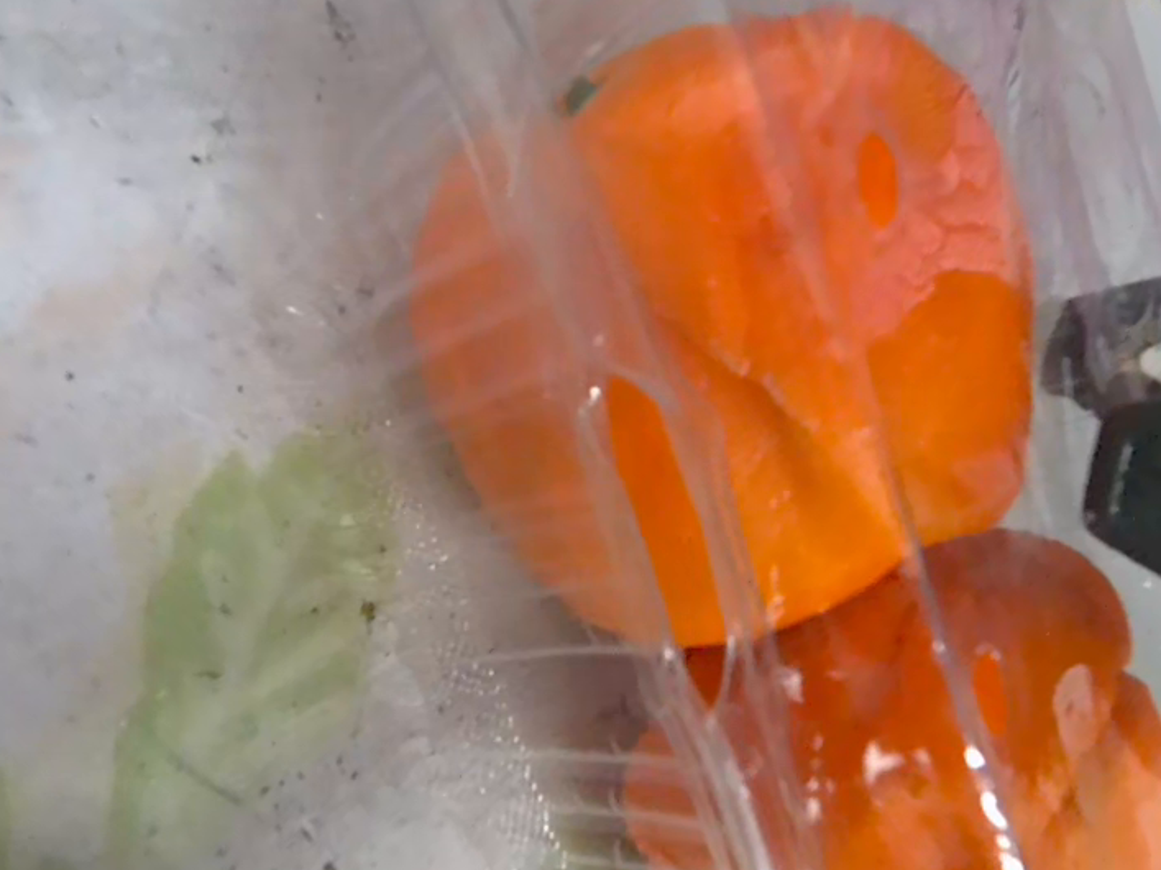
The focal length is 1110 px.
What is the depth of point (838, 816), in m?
0.12
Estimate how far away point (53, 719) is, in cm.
10.8
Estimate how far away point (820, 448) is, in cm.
12.6
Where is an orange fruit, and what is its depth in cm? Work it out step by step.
Pixel: (787, 225)
Edge pixels: (607, 65), (872, 581)
Size in the image = √((872 − 607)² + (581 − 65)²) = 580 px
Actual size ≈ 6.4 cm
Distance = focal length × actual size ÷ size in the image = 1110 × 6.4 ÷ 580 = 12.2 cm
